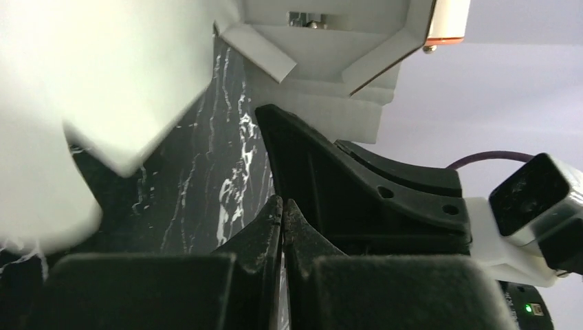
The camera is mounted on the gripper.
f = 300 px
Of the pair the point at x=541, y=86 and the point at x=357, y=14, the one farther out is the point at x=541, y=86.
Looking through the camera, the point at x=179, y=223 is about 17.2 centimeters away.
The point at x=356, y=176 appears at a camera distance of 15.4 centimeters.
